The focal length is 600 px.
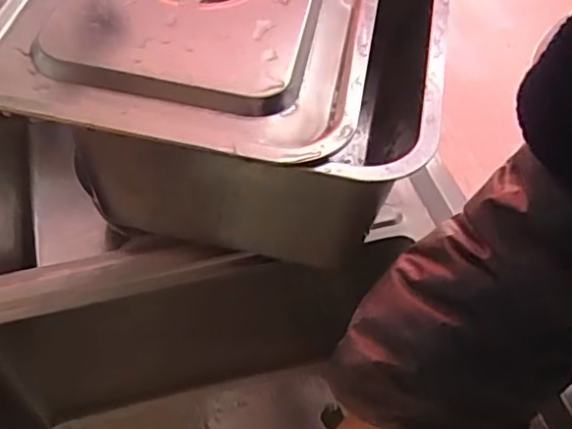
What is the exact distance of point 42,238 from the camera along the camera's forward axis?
33.49 inches

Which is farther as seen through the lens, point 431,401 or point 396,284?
point 396,284

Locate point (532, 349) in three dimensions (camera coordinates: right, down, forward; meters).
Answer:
(0.117, 0.066, 0.299)

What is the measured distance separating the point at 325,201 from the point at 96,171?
179 mm

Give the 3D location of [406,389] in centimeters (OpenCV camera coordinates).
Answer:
(6.0, 8.8, 30.4)

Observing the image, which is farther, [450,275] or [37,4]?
[37,4]

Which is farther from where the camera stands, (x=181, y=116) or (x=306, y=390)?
(x=306, y=390)

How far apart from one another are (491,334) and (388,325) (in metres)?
0.05

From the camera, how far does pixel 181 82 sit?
42.5 centimetres

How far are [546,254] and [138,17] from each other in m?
0.33

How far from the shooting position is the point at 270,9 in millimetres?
483

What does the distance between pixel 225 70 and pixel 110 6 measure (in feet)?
0.39

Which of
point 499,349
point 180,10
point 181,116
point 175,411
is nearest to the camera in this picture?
point 499,349

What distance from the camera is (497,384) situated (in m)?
0.30

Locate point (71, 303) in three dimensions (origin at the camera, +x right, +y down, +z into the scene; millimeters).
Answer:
(-186, 77, 504)

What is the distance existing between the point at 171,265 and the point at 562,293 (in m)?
0.33

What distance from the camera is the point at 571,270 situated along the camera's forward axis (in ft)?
0.95

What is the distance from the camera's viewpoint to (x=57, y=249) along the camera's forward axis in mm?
853

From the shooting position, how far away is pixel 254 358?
0.69m

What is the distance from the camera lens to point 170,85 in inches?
16.64

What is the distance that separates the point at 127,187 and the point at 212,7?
0.506ft

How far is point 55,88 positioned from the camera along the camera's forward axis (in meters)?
0.42

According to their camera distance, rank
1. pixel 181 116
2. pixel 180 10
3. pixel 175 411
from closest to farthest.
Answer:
pixel 181 116, pixel 180 10, pixel 175 411
